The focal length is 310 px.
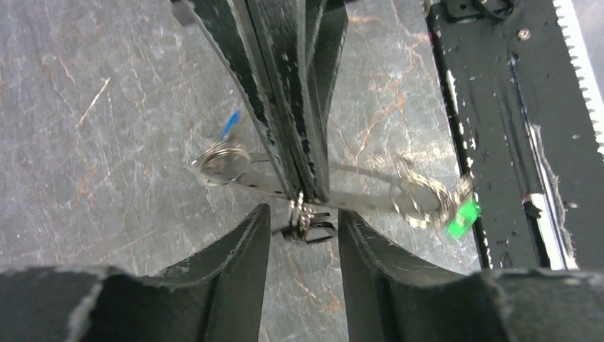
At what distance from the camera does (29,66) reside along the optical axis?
38.6 centimetres

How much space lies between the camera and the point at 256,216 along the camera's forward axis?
122 mm

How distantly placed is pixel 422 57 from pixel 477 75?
5.6 centimetres

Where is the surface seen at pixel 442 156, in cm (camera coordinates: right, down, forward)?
(13.1, -1.5, 29.5)

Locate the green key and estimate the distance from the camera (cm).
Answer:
(462,217), 28.2 cm

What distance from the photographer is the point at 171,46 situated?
361 millimetres

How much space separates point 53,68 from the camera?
38.0cm

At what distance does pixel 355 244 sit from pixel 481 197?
23.8 centimetres

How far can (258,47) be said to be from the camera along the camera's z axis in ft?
0.25

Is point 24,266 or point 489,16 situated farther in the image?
point 24,266

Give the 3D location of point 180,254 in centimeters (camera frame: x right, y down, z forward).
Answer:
(-13.0, 8.5, 31.5)

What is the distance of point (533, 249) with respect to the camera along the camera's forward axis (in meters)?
0.27

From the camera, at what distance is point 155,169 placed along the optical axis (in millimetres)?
336

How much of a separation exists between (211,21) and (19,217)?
0.42 meters

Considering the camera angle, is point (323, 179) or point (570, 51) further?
point (570, 51)

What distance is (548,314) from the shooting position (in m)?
0.03

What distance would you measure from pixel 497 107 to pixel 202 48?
0.32m

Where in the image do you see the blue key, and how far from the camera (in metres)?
(229, 122), 0.327 metres

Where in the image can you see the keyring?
(371, 194)

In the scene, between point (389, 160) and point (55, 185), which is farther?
point (55, 185)
